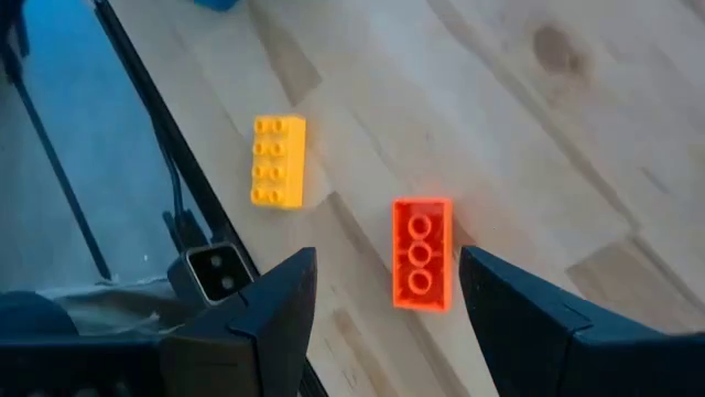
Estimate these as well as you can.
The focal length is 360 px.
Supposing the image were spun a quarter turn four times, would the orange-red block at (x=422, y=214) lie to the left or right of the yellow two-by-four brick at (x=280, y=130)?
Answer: Right.
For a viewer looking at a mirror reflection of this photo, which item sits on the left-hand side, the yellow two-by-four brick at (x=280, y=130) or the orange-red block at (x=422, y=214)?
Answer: The orange-red block.
